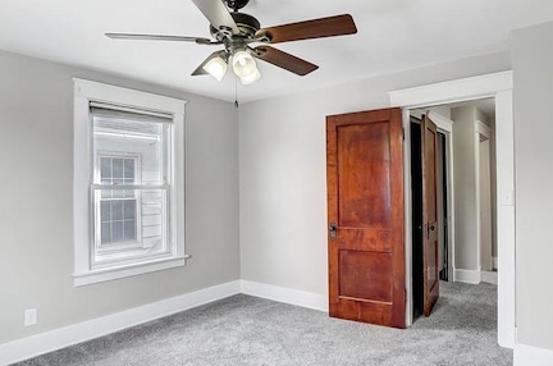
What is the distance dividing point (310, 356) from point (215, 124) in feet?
9.34

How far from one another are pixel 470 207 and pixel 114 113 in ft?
15.3

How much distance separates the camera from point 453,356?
2.82 meters

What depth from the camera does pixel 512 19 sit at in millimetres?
2456

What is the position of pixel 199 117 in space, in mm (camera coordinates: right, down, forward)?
(-889, -761, 4417)

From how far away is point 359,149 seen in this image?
12.0ft

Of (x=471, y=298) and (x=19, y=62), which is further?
(x=471, y=298)

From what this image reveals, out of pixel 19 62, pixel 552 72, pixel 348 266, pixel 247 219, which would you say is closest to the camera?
pixel 552 72

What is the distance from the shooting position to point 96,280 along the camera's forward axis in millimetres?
3491

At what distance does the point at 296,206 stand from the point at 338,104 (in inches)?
48.4

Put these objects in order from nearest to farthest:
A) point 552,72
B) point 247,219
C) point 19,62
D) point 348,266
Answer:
point 552,72 < point 19,62 < point 348,266 < point 247,219

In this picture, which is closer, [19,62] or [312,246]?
[19,62]

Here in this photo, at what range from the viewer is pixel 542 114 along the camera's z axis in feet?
8.20

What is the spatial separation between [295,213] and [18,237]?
8.44ft

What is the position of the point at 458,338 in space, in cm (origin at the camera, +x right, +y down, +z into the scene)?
(157, 134, 316)

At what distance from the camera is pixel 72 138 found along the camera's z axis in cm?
337

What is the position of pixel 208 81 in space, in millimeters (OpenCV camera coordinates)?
(-691, -1035, 3885)

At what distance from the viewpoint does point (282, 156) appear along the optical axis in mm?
4434

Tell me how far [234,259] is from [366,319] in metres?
1.88

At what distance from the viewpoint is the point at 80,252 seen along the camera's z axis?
3379 mm

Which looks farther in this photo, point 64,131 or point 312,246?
point 312,246

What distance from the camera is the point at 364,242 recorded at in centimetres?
362

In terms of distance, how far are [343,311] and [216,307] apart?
142 cm
